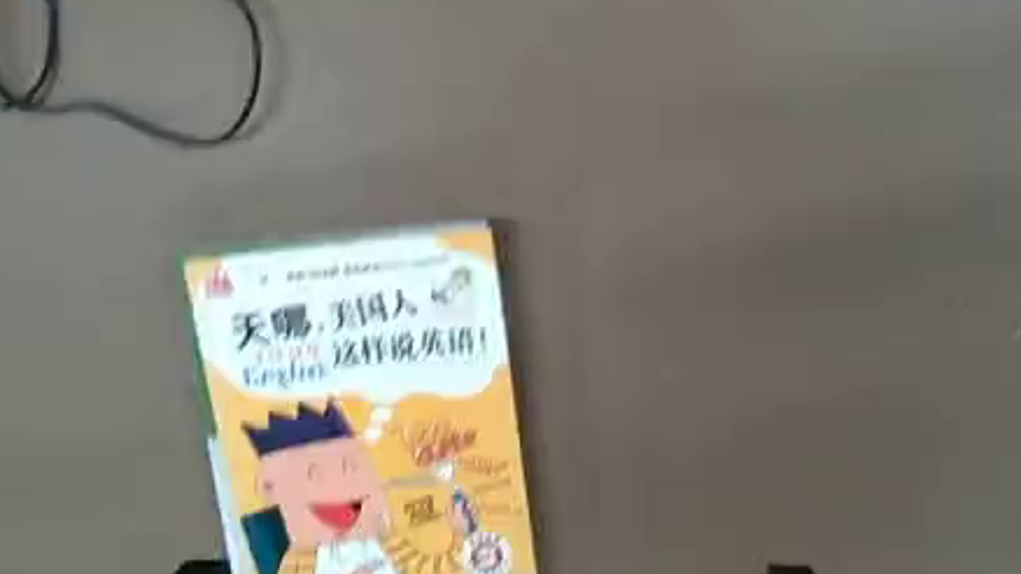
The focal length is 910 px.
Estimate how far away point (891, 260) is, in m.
0.543
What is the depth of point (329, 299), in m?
0.515
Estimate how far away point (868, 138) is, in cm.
52.9
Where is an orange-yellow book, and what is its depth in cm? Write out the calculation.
Position in the image: (353, 362)
Opposite edges: (209, 451), (514, 413)
Apparent size = sqrt((514 - 209)^2 + (451 - 413)^2) = 307 px
Real size ≈ 18.2 cm
Depth = focal length * real size / apparent size = 910 * 18.2 / 307 = 53.9 cm
